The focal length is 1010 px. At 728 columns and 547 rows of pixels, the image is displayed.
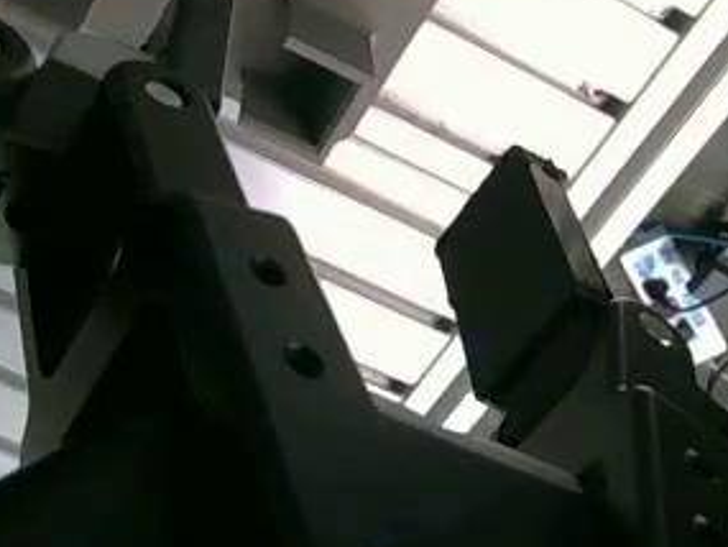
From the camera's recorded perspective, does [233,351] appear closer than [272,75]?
Yes

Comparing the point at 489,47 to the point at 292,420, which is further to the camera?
the point at 489,47

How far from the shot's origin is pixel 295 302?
0.280 ft

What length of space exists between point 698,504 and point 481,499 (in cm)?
2.0

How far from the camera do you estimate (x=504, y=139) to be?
39.7 centimetres

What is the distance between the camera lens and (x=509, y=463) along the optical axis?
93 millimetres

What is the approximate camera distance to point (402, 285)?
0.434 metres

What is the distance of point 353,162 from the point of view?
15.73 inches

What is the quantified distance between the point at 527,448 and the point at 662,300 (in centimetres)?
138.0

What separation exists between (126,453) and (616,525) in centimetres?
4.2

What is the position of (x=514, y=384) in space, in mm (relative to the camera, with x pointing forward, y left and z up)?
(133, -19, -14)

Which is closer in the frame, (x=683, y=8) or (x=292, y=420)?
(x=292, y=420)

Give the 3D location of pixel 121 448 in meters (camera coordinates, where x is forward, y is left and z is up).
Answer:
(0.075, 0.018, -0.013)

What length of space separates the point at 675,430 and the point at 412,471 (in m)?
0.035

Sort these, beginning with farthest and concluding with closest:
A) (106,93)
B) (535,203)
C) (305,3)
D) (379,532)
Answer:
(305,3)
(535,203)
(106,93)
(379,532)

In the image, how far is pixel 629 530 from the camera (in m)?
0.087

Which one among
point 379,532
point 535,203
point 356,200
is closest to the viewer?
point 379,532

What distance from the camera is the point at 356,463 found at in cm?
7.3

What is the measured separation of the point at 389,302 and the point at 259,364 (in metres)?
0.366

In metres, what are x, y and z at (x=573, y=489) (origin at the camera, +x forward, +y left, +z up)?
(0.095, -0.019, -0.019)

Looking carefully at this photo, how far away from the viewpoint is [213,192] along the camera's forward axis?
3.87 inches

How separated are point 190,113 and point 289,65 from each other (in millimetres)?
265

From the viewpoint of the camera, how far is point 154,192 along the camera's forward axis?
93mm
